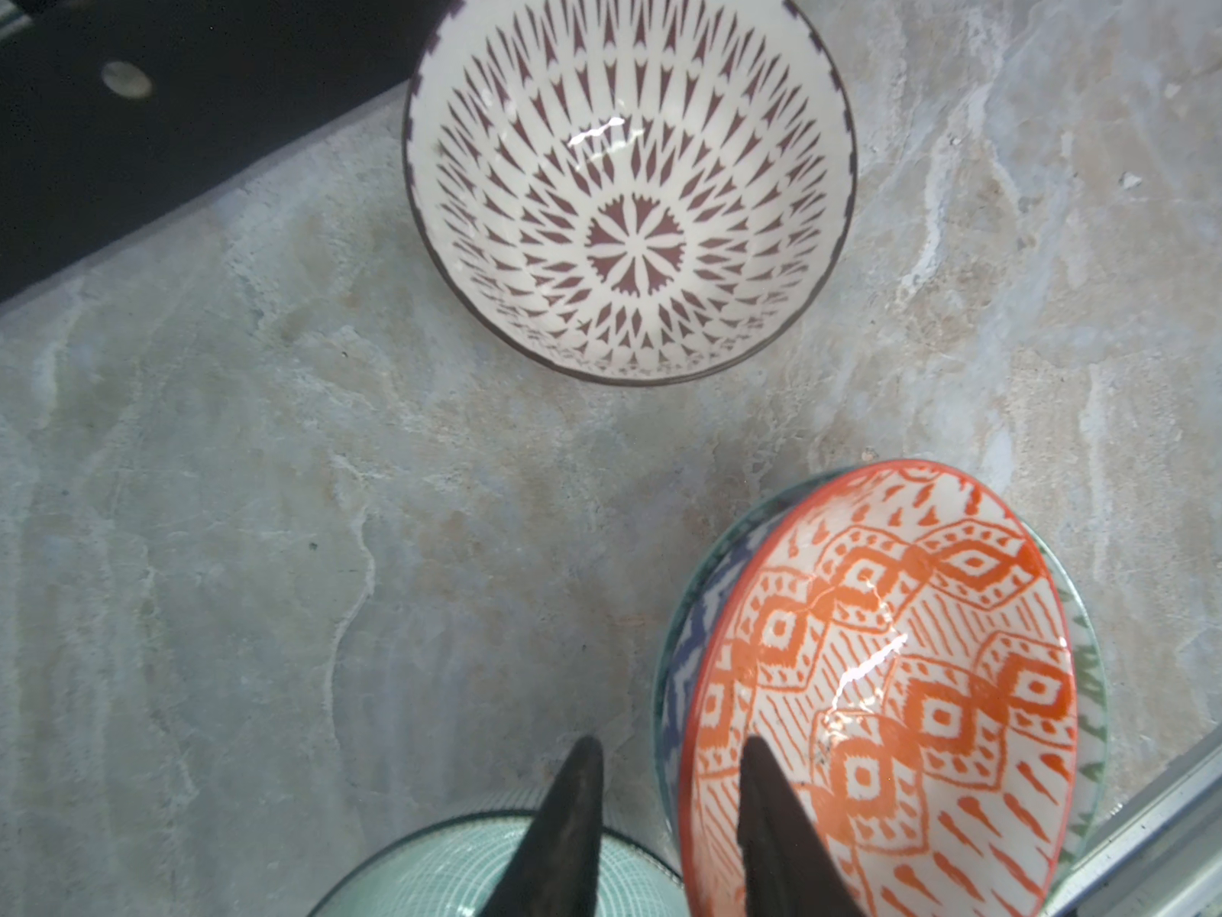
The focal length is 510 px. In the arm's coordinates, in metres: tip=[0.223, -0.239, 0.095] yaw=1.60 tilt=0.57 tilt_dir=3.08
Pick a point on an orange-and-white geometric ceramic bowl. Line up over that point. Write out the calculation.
Orange-and-white geometric ceramic bowl: pixel (889, 654)
Spot straight below the gripper: (664, 746)
Offset right in the picture ≈ 0.068 m
Offset up in the picture ≈ 0.006 m
Picture right, in the arm's axes = (cos(yaw), sin(yaw)) = (cos(1.60), sin(1.60)) = (-0.029, 1.000)
Picture up, in the arm's axes = (-sin(yaw), cos(yaw)) = (-1.000, -0.029)
Move = offset right * picture right + offset up * picture up = 0.068 * (-0.029, 1.000) + 0.006 * (-1.000, -0.029) = (-0.008, 0.068) m
New position = tip + move = (0.223, -0.239) + (-0.008, 0.068) = (0.215, -0.171) m
Length of the move = sqrt((-0.008)^2 + 0.068^2) = 0.068 m
Lined up already (within 0.02 m)? 0.068 >= 0.02, so no
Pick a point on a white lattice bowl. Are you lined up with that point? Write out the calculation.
White lattice bowl: pixel (629, 141)
Spot straight below the gripper: (664, 746)
Offset right in the picture ≈ -0.008 m
Offset up in the picture ≈ 0.161 m
Picture right, in the arm's axes = (cos(yaw), sin(yaw)) = (cos(1.60), sin(1.60)) = (-0.029, 1.000)
Picture up, in the arm's axes = (-sin(yaw), cos(yaw)) = (-1.000, -0.029)
Move = offset right * picture right + offset up * picture up = -0.008 * (-0.029, 1.000) + 0.161 * (-1.000, -0.029) = (-0.161, -0.013) m
New position = tip + move = (0.223, -0.239) + (-0.161, -0.013) = (0.062, -0.252) m
Length of the move = sqrt((-0.161)^2 + (-0.013)^2) = 0.162 m
Lined up (within 0.02 m)? 0.162 >= 0.02, so no
